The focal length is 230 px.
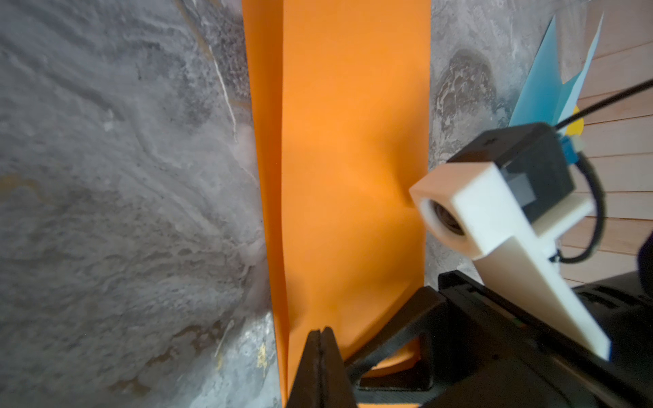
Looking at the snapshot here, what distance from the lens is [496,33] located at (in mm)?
222

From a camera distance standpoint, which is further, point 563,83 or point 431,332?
point 563,83

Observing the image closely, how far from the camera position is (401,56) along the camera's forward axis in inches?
3.82

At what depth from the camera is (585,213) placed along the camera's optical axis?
0.09 m

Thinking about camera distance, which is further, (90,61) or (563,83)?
(563,83)

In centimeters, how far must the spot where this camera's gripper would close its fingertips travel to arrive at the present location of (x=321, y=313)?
0.9

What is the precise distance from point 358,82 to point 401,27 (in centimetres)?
3.1

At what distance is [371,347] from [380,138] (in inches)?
3.66

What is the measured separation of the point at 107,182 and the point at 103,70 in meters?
0.03

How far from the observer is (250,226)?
99 millimetres

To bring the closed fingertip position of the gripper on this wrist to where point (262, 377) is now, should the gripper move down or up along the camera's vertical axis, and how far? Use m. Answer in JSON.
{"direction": "down", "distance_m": 0.024}

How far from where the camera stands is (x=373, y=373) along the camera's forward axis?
0.387ft

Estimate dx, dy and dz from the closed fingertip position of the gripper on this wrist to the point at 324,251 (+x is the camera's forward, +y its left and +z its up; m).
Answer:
(0.003, -0.001, 0.032)

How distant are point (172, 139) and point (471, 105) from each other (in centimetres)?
23.1

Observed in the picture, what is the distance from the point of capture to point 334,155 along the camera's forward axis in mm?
94

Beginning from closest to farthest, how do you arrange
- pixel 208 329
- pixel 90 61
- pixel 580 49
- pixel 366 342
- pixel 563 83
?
pixel 90 61
pixel 208 329
pixel 366 342
pixel 563 83
pixel 580 49

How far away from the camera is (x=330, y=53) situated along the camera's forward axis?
0.270ft

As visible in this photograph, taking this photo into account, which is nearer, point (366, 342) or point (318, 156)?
point (318, 156)

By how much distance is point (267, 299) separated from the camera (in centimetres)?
10.5

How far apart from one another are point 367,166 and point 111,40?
9.6 centimetres

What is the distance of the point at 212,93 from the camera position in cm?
8.7

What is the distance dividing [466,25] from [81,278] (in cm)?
27.9

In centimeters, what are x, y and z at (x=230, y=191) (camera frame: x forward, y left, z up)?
(9.3, 3.8, 0.6)

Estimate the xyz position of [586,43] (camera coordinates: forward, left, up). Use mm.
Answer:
(441, -511, 296)

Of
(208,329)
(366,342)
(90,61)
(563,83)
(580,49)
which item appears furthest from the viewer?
(580,49)

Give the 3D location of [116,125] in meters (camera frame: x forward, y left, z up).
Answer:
(0.073, 0.066, 0.024)

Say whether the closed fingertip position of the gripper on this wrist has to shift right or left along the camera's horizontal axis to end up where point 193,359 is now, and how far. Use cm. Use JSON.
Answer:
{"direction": "left", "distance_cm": 5.1}
